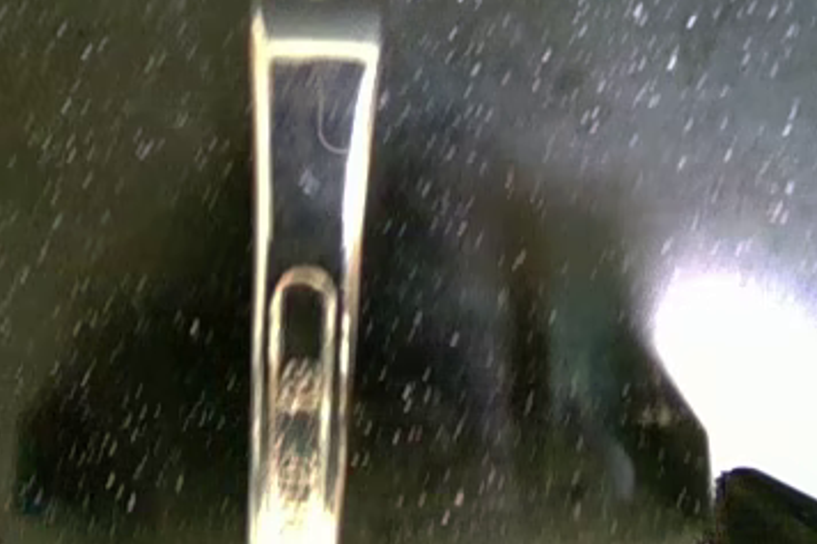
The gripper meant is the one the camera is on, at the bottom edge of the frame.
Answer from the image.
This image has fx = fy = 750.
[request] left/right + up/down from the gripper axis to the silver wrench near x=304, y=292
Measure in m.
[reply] 0.005 m left, 0.027 m up.
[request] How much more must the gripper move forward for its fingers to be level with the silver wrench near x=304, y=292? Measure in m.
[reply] 0.013 m forward.
